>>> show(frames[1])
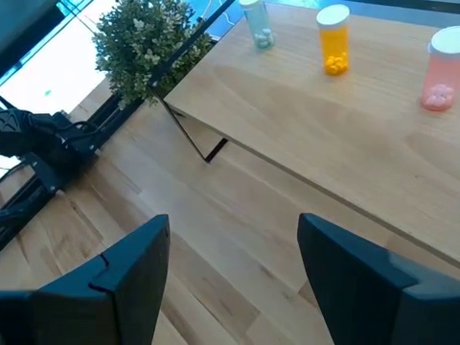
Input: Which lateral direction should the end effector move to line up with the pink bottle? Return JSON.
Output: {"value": "right"}
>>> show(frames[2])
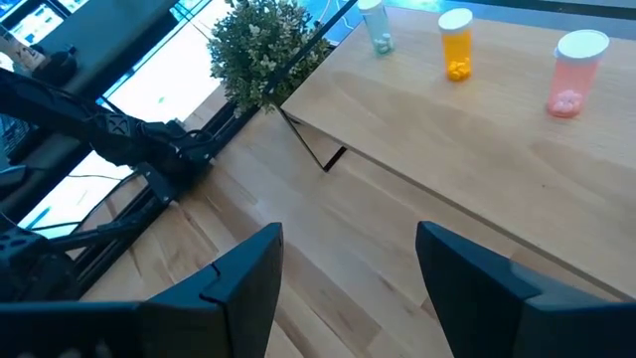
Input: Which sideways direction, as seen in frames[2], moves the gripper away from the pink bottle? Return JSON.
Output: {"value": "left"}
